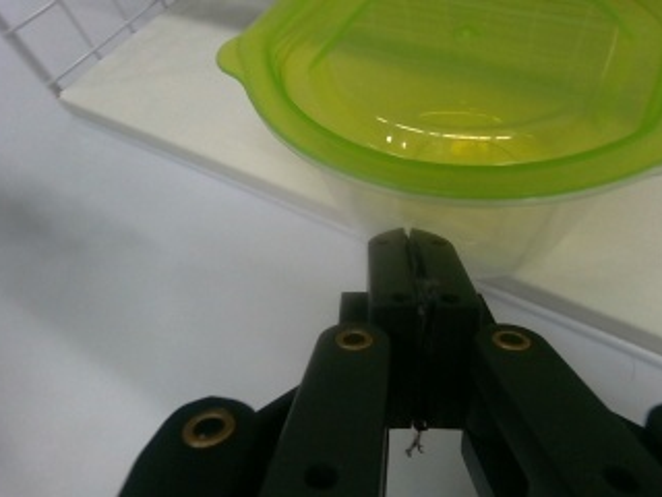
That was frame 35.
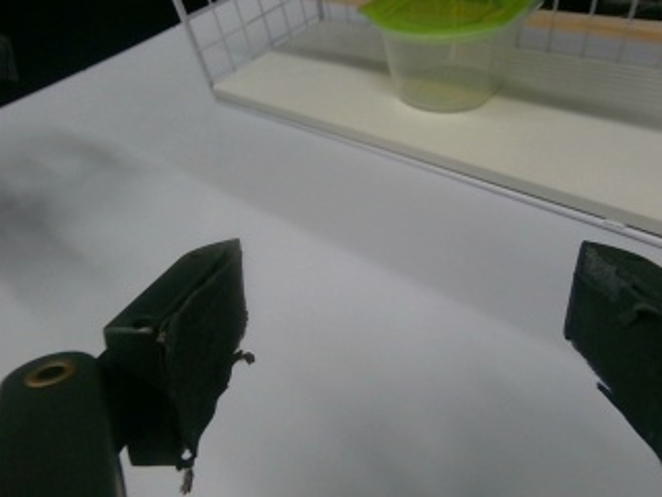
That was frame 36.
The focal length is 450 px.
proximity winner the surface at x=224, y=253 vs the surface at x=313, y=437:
The surface at x=224, y=253
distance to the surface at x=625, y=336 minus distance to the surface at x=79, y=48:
-21.2 inches
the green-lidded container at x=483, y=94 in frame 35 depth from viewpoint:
6.8 inches
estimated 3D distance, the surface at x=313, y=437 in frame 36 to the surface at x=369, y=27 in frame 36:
15.2 inches
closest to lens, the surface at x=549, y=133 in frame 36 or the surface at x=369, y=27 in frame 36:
The surface at x=549, y=133 in frame 36
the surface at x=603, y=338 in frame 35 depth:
5.1 inches
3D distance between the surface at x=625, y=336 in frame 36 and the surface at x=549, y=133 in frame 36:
9.1 inches
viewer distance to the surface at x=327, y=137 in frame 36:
13.3 inches
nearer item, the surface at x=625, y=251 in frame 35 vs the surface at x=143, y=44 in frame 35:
The surface at x=625, y=251 in frame 35
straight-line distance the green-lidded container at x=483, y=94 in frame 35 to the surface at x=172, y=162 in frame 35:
5.4 inches
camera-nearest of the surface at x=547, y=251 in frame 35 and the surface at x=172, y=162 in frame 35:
The surface at x=547, y=251 in frame 35
